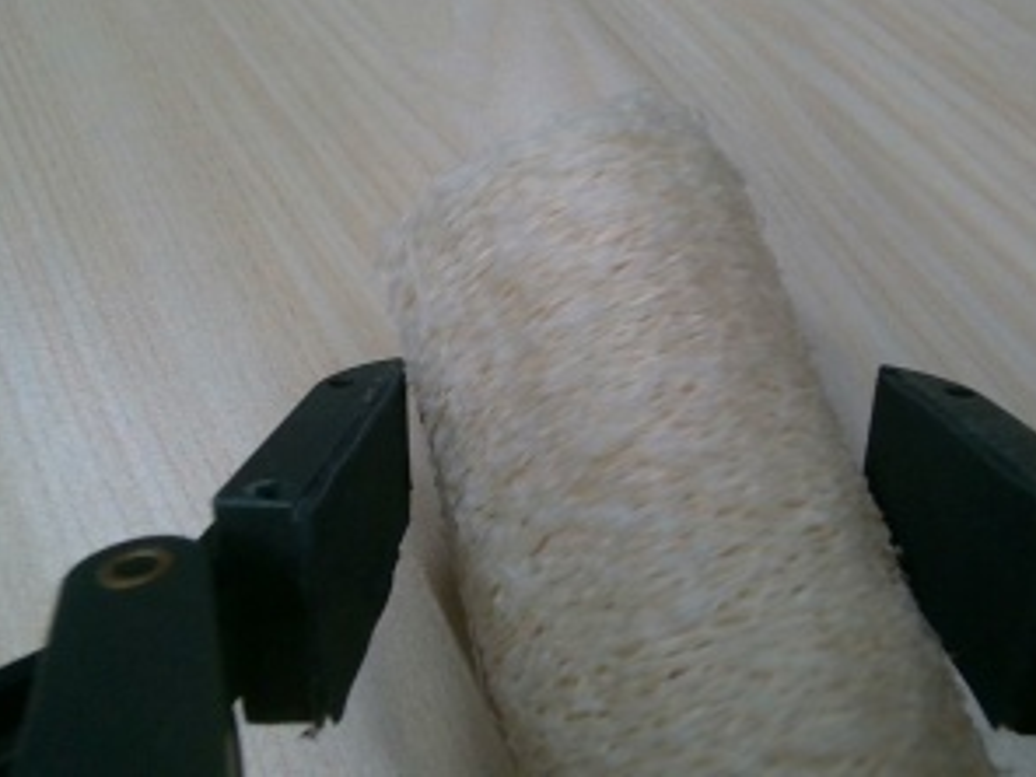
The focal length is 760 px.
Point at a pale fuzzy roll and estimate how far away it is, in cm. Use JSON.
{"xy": [705, 645], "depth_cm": 7.8}
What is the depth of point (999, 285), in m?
0.14
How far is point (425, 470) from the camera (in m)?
0.10
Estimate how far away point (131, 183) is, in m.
0.14
